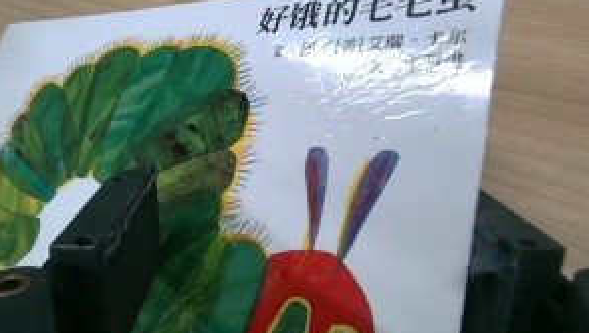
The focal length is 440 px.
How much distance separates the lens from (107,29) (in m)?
0.136

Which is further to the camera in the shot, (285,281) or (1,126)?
(1,126)

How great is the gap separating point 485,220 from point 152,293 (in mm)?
63

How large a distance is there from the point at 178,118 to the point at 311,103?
3.3cm

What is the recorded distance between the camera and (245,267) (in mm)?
83

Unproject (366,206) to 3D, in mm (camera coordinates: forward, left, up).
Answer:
(79, -12, -7)

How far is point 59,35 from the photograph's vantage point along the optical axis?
15.0cm

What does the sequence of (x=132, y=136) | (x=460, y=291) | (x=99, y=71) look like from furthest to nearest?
(x=99, y=71), (x=132, y=136), (x=460, y=291)

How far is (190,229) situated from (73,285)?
0.030 metres

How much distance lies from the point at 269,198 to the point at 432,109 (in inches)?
1.33

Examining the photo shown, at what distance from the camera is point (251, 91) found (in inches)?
3.74

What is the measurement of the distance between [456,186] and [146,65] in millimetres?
85

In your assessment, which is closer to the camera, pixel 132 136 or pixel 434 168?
pixel 434 168

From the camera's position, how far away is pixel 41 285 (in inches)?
2.31

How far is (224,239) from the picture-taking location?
3.40 inches

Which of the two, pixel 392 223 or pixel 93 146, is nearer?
pixel 392 223

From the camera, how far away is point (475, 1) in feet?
0.277

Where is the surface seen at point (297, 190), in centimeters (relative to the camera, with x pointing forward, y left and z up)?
(8.5, 0.0, -0.5)

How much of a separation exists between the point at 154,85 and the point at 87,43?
0.047 meters

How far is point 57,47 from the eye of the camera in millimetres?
148

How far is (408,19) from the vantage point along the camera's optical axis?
88mm

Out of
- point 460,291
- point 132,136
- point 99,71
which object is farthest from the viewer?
point 99,71

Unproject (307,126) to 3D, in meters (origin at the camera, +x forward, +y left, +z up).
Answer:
(0.087, -0.002, 0.008)
